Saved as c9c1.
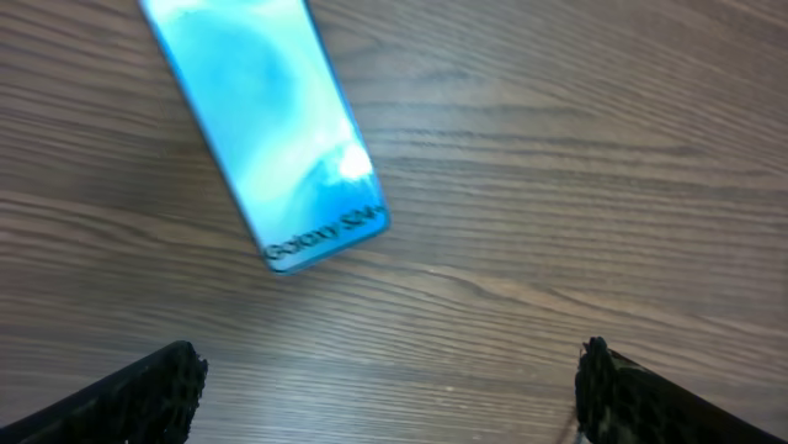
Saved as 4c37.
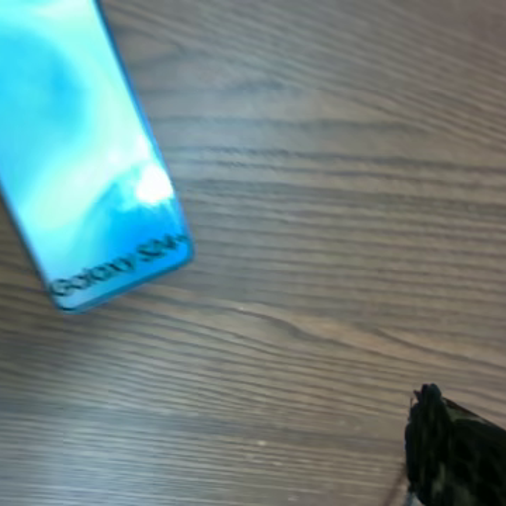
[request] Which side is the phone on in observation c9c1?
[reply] Left.
